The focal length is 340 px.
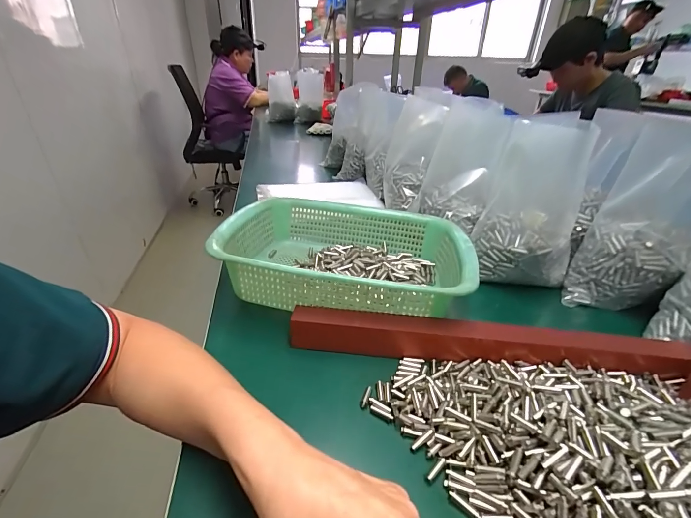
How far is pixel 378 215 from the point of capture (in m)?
0.528

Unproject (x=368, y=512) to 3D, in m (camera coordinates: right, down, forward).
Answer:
(0.011, 0.125, 0.167)

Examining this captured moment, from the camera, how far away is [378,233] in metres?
0.528

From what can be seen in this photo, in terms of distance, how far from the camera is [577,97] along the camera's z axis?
1.291 meters

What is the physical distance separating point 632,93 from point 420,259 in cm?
124.2

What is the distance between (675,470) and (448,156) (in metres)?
0.437

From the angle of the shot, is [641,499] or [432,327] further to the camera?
[432,327]

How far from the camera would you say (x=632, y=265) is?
15.96 inches

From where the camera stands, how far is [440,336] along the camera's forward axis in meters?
0.334

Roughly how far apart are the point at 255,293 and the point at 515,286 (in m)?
0.362

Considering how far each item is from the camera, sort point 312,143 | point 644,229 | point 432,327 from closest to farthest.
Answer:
point 432,327 → point 644,229 → point 312,143

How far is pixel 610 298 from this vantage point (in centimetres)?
43.6

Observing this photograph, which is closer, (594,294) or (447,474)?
(447,474)

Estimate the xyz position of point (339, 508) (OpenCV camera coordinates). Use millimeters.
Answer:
(-3, 124, 168)

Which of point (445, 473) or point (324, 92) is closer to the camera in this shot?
point (445, 473)

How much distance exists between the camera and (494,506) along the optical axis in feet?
0.748

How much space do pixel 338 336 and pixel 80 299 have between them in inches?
8.66

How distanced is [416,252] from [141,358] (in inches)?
15.13

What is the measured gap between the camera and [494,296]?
1.612ft

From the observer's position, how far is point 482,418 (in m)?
0.265

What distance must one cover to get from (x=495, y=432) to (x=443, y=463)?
0.045 meters

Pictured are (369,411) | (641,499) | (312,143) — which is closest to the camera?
(641,499)

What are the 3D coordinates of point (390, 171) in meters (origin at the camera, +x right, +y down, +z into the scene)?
(0.092, -0.177, 0.684)
